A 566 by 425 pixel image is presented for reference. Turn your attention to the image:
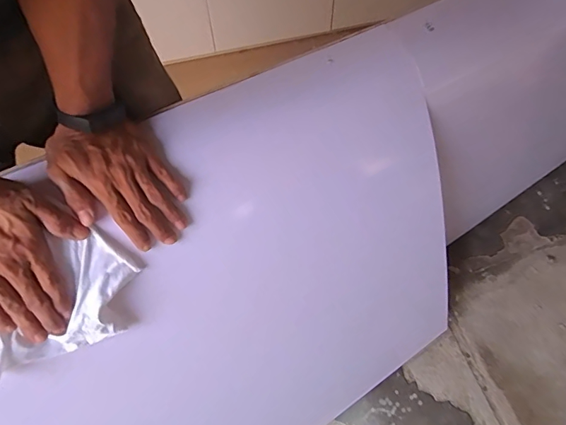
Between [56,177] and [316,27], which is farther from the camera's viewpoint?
[316,27]

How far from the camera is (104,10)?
0.38 metres

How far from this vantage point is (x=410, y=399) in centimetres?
93.2

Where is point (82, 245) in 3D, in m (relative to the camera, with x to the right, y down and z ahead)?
(-0.217, 0.036, 0.492)

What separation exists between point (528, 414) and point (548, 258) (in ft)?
1.47

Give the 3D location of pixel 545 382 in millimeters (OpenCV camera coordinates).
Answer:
(653, 424, 949)

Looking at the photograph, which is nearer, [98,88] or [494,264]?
[98,88]

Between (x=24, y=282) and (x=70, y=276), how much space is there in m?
0.04

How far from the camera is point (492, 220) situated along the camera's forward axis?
46.95 inches

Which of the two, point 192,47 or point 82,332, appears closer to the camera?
point 82,332

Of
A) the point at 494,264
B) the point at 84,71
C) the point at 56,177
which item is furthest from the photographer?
the point at 494,264

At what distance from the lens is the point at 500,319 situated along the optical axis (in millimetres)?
1028

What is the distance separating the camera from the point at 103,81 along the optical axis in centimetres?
45.7

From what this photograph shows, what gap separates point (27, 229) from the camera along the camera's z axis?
457 millimetres

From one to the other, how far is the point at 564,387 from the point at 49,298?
1.10m

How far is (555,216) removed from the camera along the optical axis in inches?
47.07

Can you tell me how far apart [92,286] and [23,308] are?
64mm

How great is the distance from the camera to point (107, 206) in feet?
1.58

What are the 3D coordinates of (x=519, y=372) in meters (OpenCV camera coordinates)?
(0.588, 0.397, 0.958)

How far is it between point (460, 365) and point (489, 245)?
36.1cm

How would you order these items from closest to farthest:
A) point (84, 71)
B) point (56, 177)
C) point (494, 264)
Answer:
point (84, 71), point (56, 177), point (494, 264)

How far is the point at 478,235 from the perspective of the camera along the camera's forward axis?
1.14 metres

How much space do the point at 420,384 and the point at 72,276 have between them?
2.632 feet
